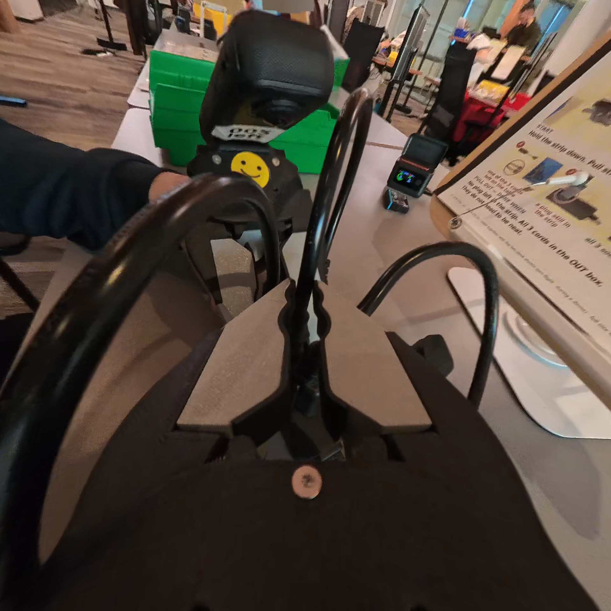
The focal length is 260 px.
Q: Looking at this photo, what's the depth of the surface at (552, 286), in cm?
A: 20.2 cm.
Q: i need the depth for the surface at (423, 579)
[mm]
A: 39 mm.
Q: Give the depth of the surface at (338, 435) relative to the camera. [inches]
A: 3.0 in.
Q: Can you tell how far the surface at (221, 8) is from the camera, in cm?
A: 134.3 cm.
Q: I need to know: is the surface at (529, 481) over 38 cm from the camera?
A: No.
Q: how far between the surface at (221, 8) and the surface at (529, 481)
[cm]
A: 213.1 cm.
